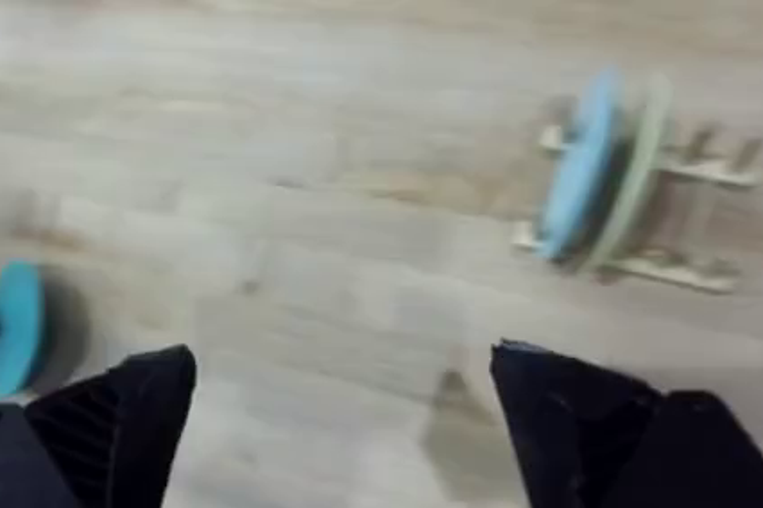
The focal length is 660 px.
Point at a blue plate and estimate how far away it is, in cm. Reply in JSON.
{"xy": [579, 176], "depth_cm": 34.6}
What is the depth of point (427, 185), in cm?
47.2
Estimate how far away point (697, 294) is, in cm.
40.9
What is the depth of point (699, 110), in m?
0.425
